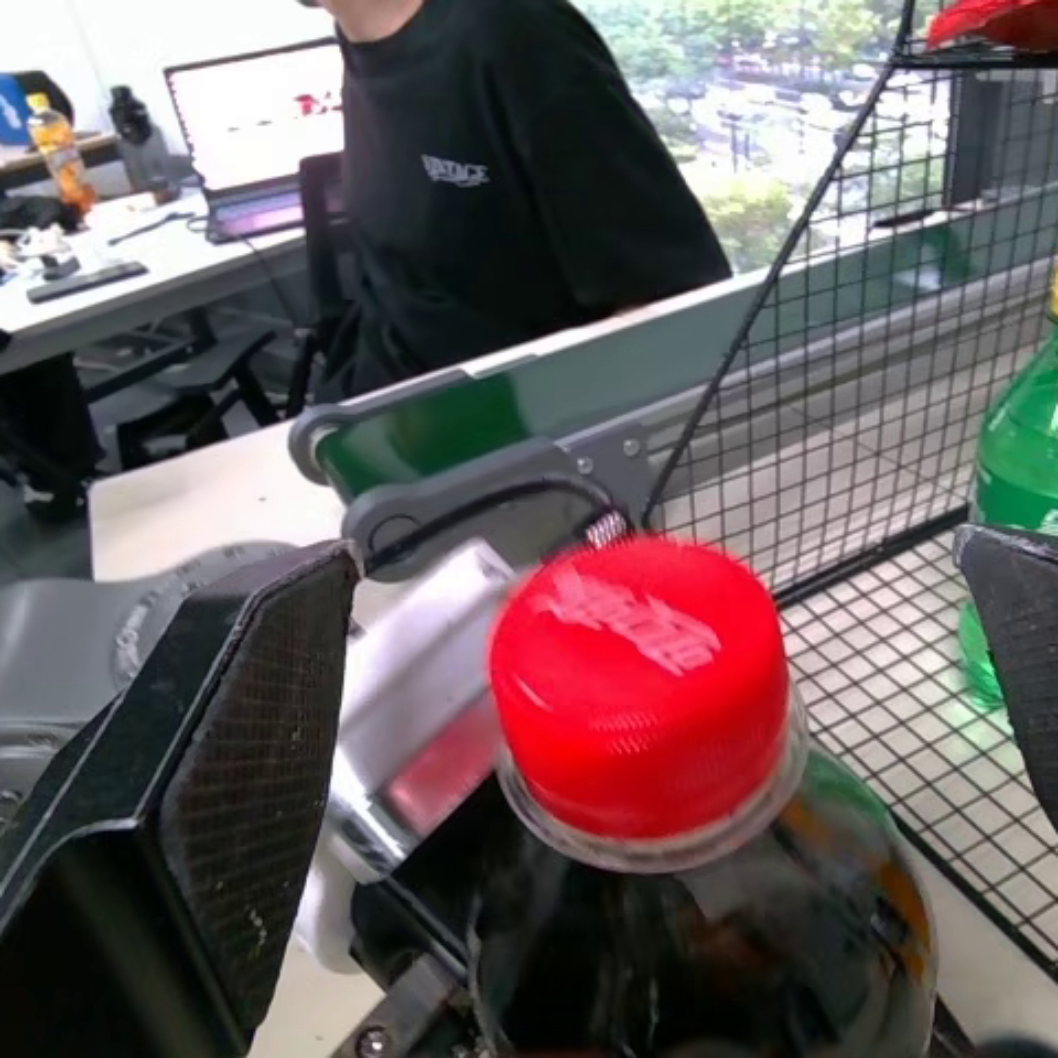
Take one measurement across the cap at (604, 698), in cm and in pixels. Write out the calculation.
Actual size ≈ 2.8 cm
Endpoints: (502, 723), (783, 656)
Size in the image = √((783 − 502)² + (723 − 656)²) = 289 px
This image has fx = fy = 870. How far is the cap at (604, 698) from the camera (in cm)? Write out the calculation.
Distance from the camera = focal length × actual size ÷ size in the image = 870 × 2.8 ÷ 289 = 8.4 cm
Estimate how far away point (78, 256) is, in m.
1.281
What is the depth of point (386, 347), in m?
0.952
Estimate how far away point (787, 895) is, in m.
0.091
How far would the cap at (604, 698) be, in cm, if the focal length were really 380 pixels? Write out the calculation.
Distance from the camera = focal length × actual size ÷ size in the image = 380 × 2.8 ÷ 289 = 3.7 cm
